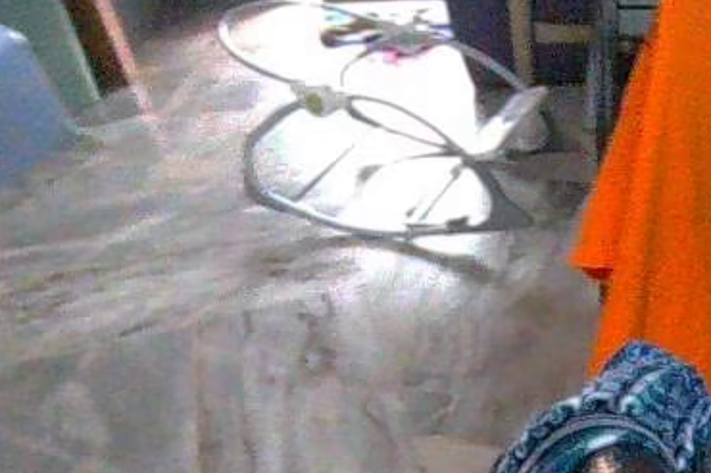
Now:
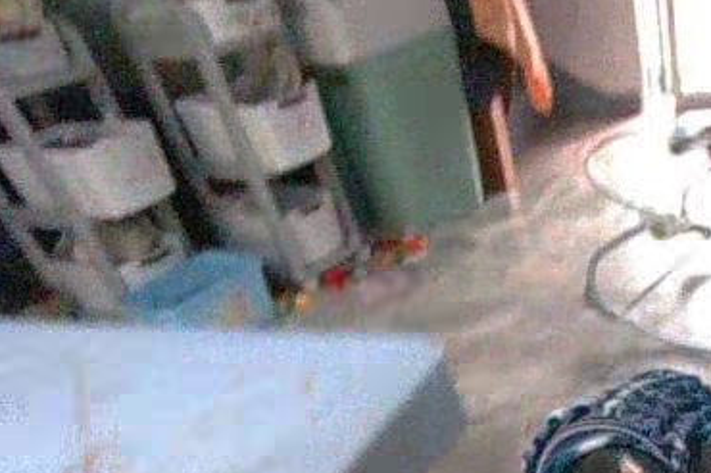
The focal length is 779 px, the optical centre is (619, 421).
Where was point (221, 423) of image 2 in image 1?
out of view
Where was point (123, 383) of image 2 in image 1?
out of view
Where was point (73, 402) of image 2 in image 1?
out of view
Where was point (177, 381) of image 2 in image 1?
out of view
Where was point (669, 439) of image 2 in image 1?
on the gripper
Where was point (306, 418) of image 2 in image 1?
out of view
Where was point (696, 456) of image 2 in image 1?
on the gripper
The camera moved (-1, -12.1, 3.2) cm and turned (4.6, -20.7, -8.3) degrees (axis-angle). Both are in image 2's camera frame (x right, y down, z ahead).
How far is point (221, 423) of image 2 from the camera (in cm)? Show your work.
Match in image 1: out of view, so can't triangulate
Depth ≈ 34.1 cm
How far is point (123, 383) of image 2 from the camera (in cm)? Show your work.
Match in image 1: out of view, so can't triangulate
Depth ≈ 38.2 cm
